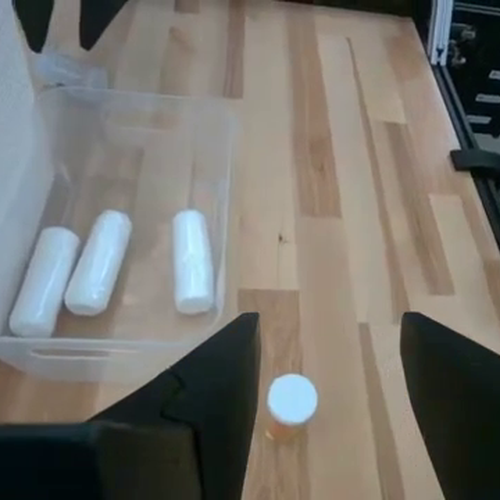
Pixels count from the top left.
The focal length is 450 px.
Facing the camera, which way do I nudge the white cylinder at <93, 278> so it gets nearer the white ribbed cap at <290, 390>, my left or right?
Left.

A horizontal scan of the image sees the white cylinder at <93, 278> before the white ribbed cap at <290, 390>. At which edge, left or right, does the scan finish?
Right.

